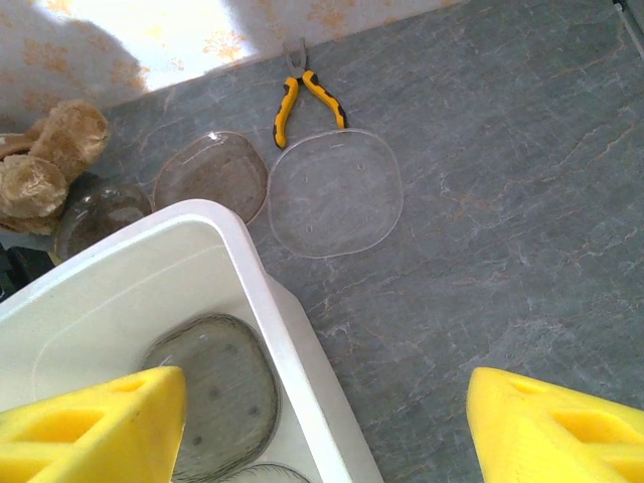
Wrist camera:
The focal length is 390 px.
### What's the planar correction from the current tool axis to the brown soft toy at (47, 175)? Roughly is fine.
0.29 metres left, 0.05 metres down.

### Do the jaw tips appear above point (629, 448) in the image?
Yes.

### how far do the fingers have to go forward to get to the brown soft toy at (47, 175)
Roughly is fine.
0.33 metres.

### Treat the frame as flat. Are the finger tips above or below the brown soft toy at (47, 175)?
Below.

